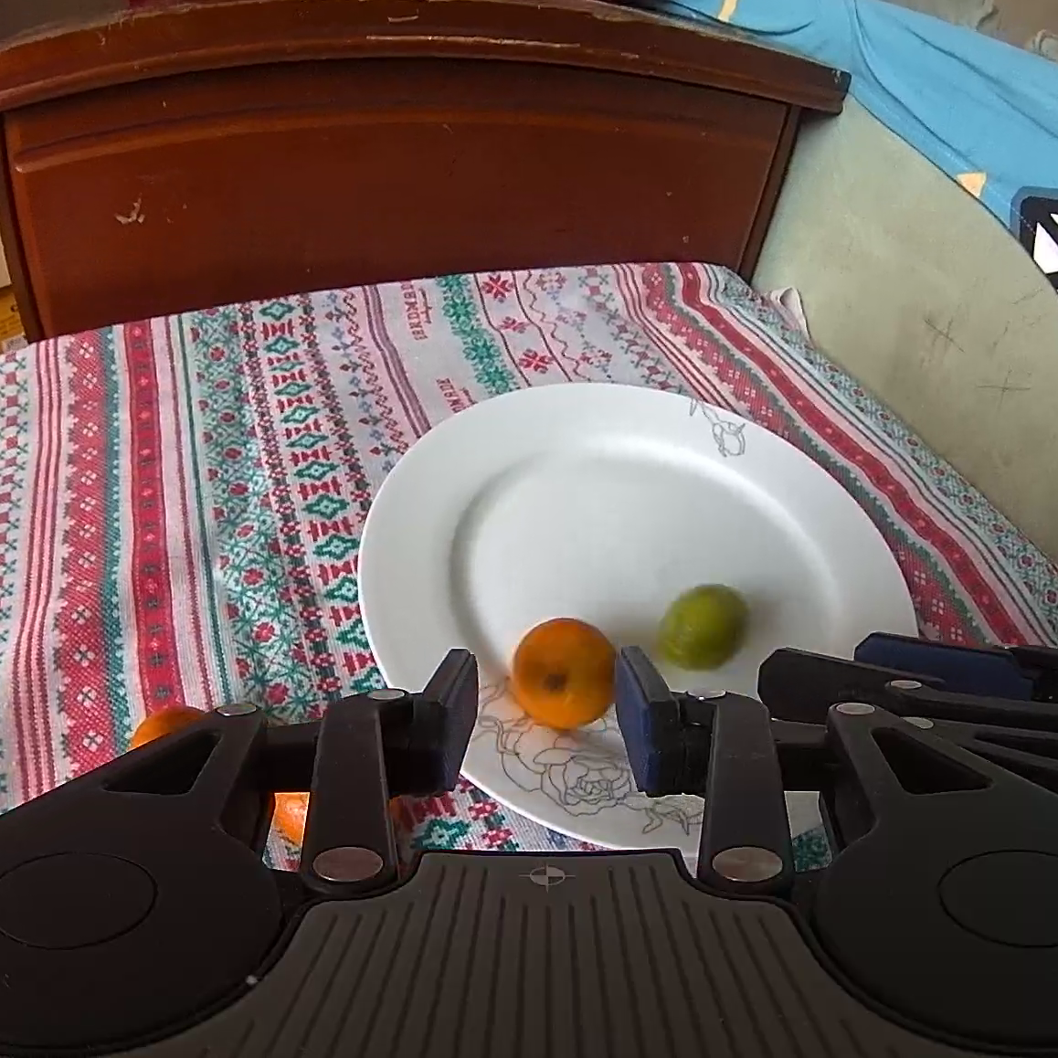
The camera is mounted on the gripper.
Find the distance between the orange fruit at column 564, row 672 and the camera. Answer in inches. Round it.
Roughly 7in.
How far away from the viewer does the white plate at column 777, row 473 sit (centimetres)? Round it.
Roughly 29cm.
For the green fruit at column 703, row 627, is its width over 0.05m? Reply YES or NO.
NO.
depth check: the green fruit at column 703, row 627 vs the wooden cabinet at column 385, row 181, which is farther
The wooden cabinet.
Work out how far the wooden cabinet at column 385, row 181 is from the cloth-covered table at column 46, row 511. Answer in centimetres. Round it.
Roughly 22cm.
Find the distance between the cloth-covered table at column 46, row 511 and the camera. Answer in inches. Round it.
Roughly 9in.
